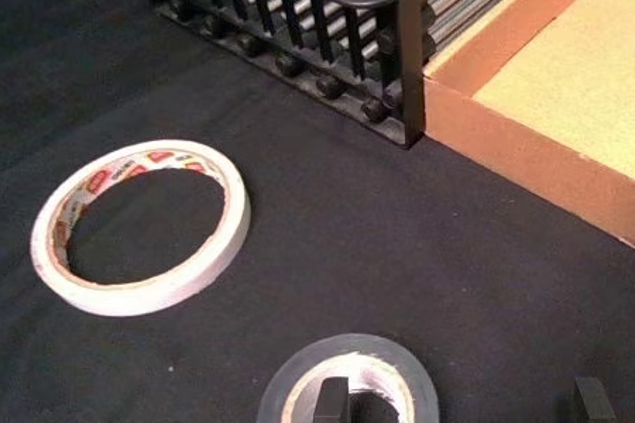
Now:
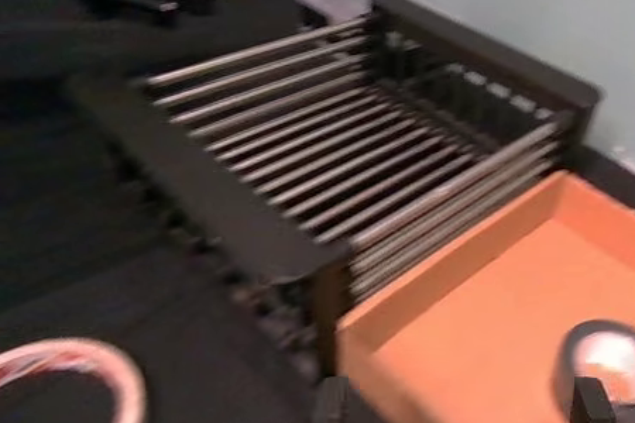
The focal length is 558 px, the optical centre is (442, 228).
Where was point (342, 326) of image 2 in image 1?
[429, 72]
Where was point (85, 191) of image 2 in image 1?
[118, 21]
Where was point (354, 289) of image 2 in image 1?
[431, 37]
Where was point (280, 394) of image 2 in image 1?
[373, 159]
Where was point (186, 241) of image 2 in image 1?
[239, 44]
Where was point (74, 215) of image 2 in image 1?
[115, 43]
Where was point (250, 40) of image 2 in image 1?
out of view
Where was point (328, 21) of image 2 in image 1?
out of view
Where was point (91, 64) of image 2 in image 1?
out of view
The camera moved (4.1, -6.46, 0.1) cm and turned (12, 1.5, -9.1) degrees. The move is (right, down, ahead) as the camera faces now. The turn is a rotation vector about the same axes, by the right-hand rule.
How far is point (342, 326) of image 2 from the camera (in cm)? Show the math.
Same point in image 1: (429, 72)
Lens distortion: small
With the camera's turn undone = (429, 72) rotated by (-12, -1.5, 9.1) degrees = (430, 191)
Parallax in y = 191 - 326 = -135 px
Pixels from centre = 191 - 228 = -37 px
Depth = (focal length · move down - pixels from centre · move ahead) / parallax = (558 · (-6.46) - (-37) · 0.1) / (-135) = (-3604.68 - (-3.7)) / (-135) = -3600.98 / (-135) = 26.7 cm
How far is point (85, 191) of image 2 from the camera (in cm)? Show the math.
Same point in image 1: (118, 21)
Lens distortion: small
With the camera's turn undone = (118, 21) rotated by (-12, -1.5, 9.1) degrees = (145, 97)
Parallax in y = 97 - 191 = -94 px
Pixels from centre = 97 - 228 = -131 px
Depth = (focal length · move down - pixels from centre · move ahead) / parallax = (558 · (-6.46) - (-131) · 0.1) / (-94) = (-3604.68 - (-13.1)) / (-94) = -3591.58 / (-94) = 38.2 cm
